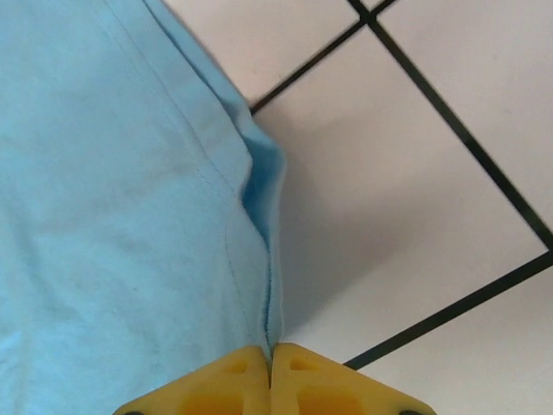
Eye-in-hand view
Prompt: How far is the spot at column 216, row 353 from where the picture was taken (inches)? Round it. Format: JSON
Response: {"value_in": 6}

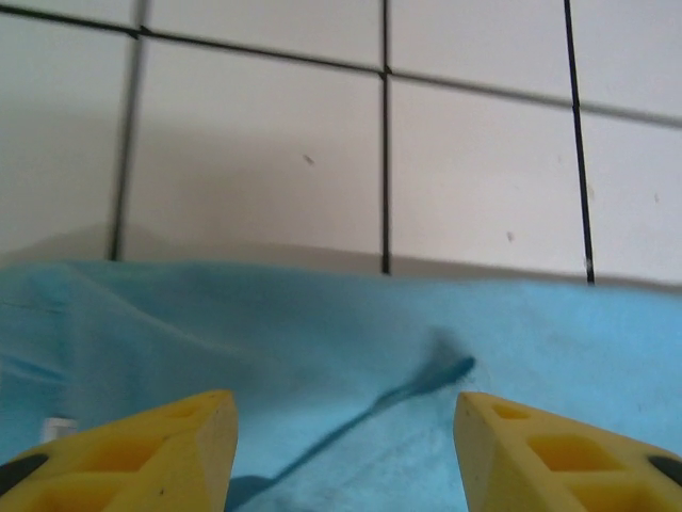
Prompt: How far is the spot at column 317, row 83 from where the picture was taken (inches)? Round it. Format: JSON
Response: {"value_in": 7}

